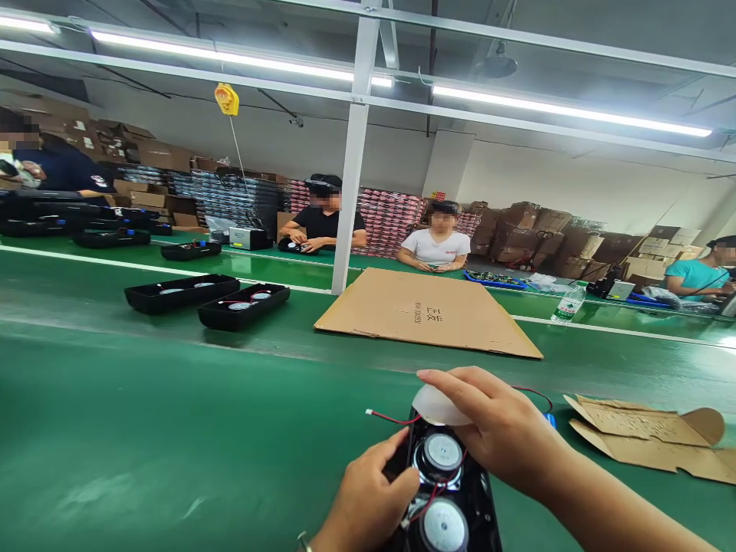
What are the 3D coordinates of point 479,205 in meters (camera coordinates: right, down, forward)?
(2.573, -2.161, 5.214)

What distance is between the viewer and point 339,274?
87.9 cm

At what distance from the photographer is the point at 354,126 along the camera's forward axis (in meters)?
0.68

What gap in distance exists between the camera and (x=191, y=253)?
1.32m

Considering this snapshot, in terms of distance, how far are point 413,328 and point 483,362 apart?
0.21 m

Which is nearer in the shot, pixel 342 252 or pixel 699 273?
pixel 342 252

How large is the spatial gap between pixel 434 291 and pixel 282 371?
2.198ft

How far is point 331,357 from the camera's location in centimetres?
55.9

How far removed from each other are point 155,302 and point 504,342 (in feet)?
3.15

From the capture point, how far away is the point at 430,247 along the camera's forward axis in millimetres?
1543

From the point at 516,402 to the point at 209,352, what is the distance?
23.71 inches

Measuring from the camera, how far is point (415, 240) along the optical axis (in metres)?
1.56

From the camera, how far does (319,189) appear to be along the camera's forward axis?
4.827 feet

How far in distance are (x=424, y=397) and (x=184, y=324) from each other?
0.71 metres

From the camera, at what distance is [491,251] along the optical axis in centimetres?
521.9

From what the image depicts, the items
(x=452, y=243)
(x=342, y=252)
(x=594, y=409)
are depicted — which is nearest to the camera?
(x=594, y=409)

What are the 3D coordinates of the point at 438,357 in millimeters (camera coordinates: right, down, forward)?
(174, 266, 573)

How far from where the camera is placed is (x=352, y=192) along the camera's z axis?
74.9cm

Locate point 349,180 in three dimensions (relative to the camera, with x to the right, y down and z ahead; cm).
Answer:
(-5.0, -37.5, 73.7)

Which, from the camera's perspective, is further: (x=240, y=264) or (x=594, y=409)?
(x=240, y=264)

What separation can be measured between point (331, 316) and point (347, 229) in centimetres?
36.2

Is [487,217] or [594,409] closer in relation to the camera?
[594,409]

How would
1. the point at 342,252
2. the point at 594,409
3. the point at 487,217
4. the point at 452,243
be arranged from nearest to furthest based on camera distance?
the point at 594,409
the point at 342,252
the point at 452,243
the point at 487,217
